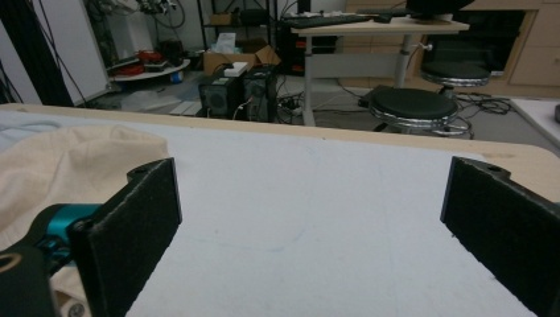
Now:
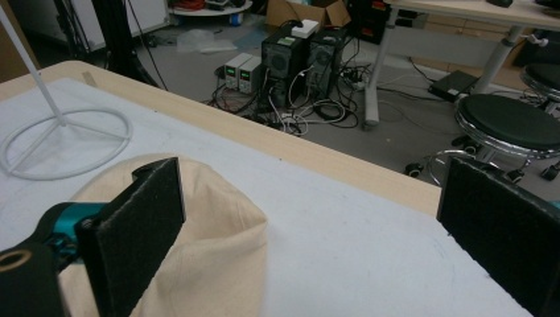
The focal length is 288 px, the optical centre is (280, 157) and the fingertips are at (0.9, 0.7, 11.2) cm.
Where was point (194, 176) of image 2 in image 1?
[111, 129]
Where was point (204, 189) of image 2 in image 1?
[119, 134]
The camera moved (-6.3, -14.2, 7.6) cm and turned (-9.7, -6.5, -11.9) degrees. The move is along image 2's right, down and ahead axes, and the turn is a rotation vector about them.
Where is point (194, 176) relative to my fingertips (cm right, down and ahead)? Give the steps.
Match in image 1: (111, 129)
Lens distortion: small
With the camera's turn undone = (111, 129) rotated by (9.7, 6.5, 11.9) degrees = (160, 51)
Parallax in y = 51 - 176 = -125 px
Pixels from centre = 51 - 157 = -106 px
Depth = (focal length × move down - pixels from centre × move ahead) / parallax = (288 × (-14.2) - (-106) × 7.6) / (-125) = (-4089.6 - (-805.6)) / (-125) = -3284 / (-125) = 26.3 cm
Right of the camera = (x - centre x) × depth / focal length = (194 - 280) × 26.3 / 288 = -7.9 cm
Down from the camera = (y - centre y) × depth / focal length = (176 - 157) × 26.3 / 288 = 1.7 cm
Offset = (right, down, depth) - fingertips = (-7.9, 1.7, 26.3) - (0.9, 0.7, 11.2) = (-8.8, 1.0, 15.1) cm
Is that point where the fingertips would close? no
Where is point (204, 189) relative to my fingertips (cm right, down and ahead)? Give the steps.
Match in image 1: (119, 134)
Lens distortion: small
With the camera's turn undone = (119, 134) rotated by (9.7, 6.5, 11.9) degrees = (167, 57)
Parallax in y = 57 - 189 = -132 px
Pixels from centre = 57 - 157 = -100 px
Depth = (focal length × move down - pixels from centre × move ahead) / parallax = (288 × (-14.2) - (-100) × 7.6) / (-132) = (-4089.6 - (-760)) / (-132) = -3329.6 / (-132) = 25.2 cm
Right of the camera = (x - centre x) × depth / focal length = (204 - 280) × 25.2 / 288 = -6.7 cm
Down from the camera = (y - centre y) × depth / focal length = (189 - 157) × 25.2 / 288 = 2.8 cm
Offset = (right, down, depth) - fingertips = (-6.7, 2.8, 25.2) - (0.9, 0.7, 11.2) = (-7.6, 2.1, 14.0) cm
Is that point where the fingertips would close? no
